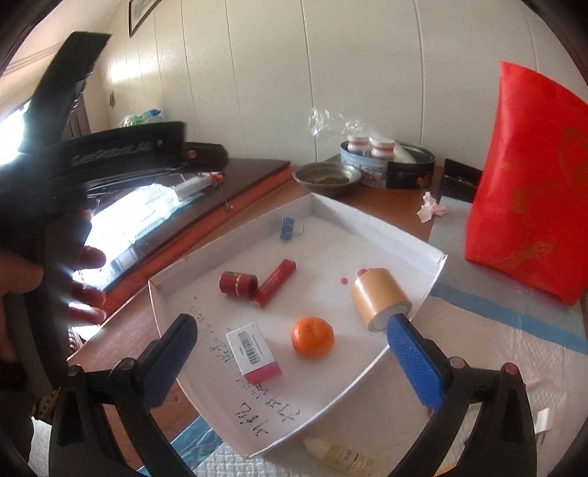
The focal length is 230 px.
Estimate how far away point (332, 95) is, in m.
0.644
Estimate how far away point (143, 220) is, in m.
0.643
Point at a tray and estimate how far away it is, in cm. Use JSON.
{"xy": [341, 240], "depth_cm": 34.3}
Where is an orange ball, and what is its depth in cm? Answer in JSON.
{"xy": [313, 337], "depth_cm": 19.4}
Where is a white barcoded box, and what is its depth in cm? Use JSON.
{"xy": [258, 365], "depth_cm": 17.2}
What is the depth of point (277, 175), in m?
0.826
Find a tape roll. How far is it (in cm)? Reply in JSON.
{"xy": [376, 295], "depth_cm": 20.1}
